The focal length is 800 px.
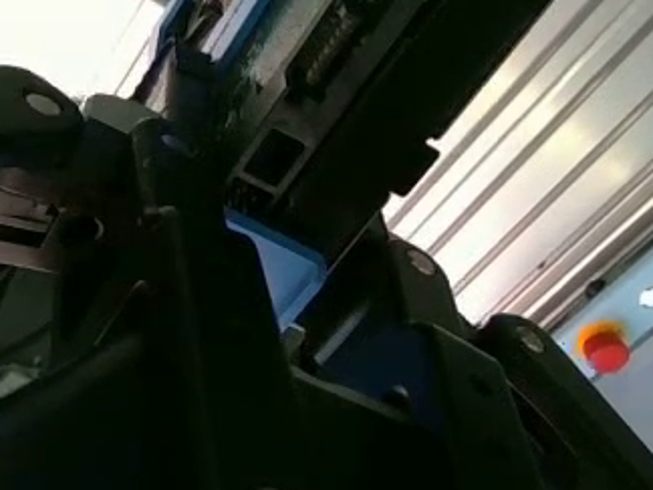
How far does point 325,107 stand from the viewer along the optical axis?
4.58 inches

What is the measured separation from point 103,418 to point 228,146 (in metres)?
0.058

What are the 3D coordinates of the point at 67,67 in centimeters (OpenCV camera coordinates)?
(-17.0, -11.7, 50.4)

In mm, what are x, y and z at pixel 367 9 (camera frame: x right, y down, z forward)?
(6, -33, 111)

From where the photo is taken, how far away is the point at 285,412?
81 mm

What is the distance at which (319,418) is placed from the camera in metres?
0.092

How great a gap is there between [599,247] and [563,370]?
52.4 cm

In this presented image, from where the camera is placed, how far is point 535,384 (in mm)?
125

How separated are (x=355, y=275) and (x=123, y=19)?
40.5 cm

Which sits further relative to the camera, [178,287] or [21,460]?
[178,287]

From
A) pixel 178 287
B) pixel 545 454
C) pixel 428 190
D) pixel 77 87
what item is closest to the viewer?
pixel 178 287

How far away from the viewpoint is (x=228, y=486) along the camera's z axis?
2.73 inches

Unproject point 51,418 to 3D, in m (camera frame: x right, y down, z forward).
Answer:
(-0.026, 0.016, 0.073)

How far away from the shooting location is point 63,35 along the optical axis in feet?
1.611

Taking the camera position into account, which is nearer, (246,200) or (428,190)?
(246,200)

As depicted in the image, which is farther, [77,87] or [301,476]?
[77,87]

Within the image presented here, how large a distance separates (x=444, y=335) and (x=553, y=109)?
0.474 m

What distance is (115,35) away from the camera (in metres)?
0.494

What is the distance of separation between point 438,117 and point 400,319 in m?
0.029

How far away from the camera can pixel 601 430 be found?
12.0 centimetres

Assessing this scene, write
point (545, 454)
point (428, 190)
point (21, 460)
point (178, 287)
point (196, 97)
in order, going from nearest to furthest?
point (21, 460)
point (178, 287)
point (545, 454)
point (196, 97)
point (428, 190)

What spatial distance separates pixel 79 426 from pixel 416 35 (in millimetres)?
69

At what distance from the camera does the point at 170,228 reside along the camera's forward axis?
0.096 meters
